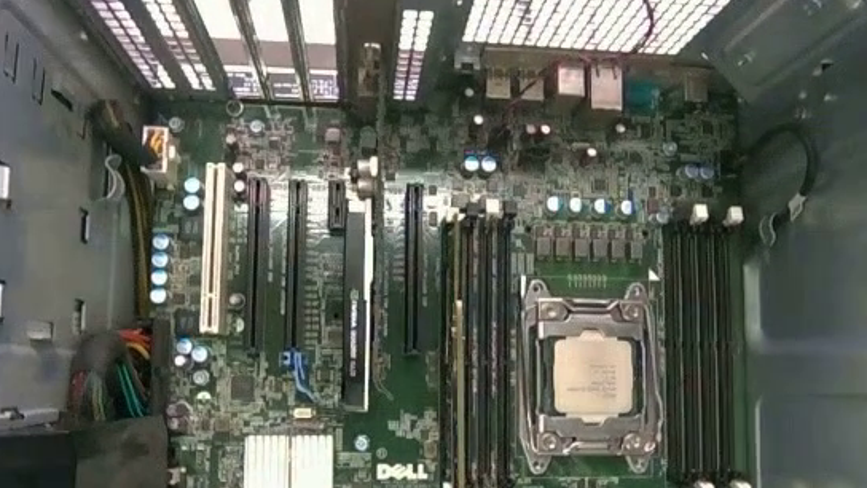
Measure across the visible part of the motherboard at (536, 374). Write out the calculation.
Actual size ~ 30.5 cm
Edge pixels: (171, 387), (740, 367)
Size in the image = sqrt((740 - 171)**2 + (387 - 367)**2) = 569 px
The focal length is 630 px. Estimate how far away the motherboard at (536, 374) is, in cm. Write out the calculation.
Depth = focal length * actual size / size in the image = 630 * 30.5 / 569 = 33.8 cm
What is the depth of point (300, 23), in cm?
25.9
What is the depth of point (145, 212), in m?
0.317
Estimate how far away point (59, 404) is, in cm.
24.2
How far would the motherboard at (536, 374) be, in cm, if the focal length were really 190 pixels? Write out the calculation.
Depth = focal length * actual size / size in the image = 190 * 30.5 / 569 = 10.2 cm
